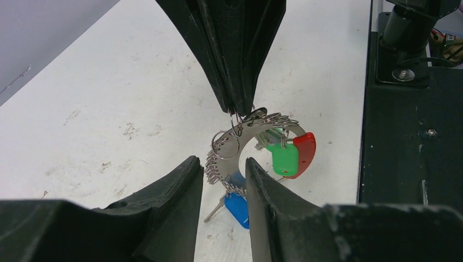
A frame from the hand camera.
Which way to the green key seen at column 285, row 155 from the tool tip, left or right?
right
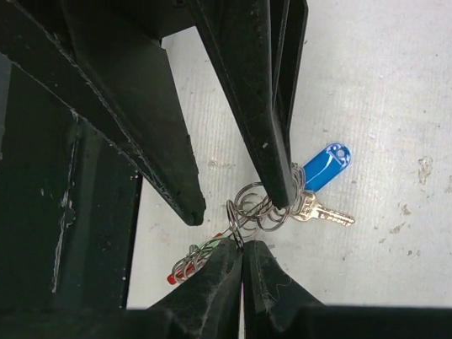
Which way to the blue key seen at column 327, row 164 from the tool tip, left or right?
right
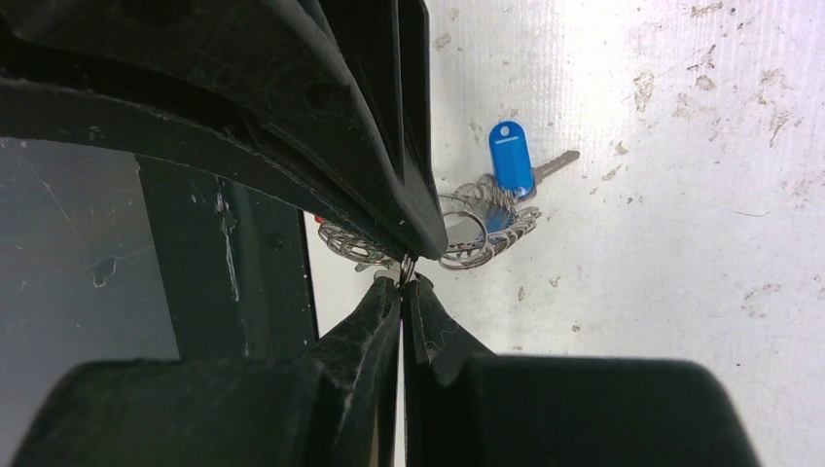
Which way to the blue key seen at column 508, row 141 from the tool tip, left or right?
right
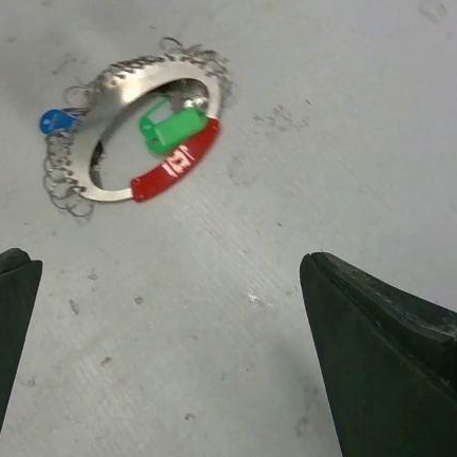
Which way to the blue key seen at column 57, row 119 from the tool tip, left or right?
left
